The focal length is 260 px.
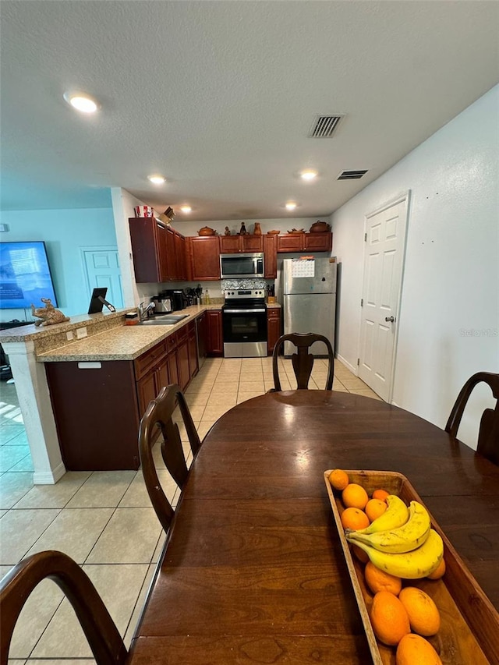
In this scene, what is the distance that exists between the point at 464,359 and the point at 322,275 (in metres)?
2.64

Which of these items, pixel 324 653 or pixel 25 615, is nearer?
pixel 324 653

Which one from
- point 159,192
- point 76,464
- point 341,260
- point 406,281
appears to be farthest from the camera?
point 341,260

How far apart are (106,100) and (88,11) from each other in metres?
0.53

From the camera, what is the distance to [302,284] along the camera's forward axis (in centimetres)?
423

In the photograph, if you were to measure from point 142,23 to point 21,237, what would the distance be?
4.19 meters

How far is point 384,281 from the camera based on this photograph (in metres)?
2.81

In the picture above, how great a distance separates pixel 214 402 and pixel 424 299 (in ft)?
7.40

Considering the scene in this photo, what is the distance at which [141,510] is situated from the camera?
5.29 ft

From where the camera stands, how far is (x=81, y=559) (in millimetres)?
1331

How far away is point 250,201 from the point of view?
144 inches

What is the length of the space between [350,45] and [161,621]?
6.98 feet

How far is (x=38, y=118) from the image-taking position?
5.59ft

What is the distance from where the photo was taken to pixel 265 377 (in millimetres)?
3619

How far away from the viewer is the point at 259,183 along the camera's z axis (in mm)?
2977

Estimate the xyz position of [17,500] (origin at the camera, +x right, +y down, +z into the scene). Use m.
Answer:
(-1.51, 1.09, 1.71)

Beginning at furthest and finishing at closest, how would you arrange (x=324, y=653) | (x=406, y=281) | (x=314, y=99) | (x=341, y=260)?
(x=341, y=260)
(x=406, y=281)
(x=314, y=99)
(x=324, y=653)

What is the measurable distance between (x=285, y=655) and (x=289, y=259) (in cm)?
442

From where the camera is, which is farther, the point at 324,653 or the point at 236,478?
the point at 236,478

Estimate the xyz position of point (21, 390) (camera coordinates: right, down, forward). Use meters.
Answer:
(-1.48, 0.38, 1.71)

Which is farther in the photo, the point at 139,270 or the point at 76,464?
the point at 139,270

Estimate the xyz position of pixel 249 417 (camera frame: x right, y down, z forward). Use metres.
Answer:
(0.00, 0.39, 1.21)

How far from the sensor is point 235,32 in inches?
45.7
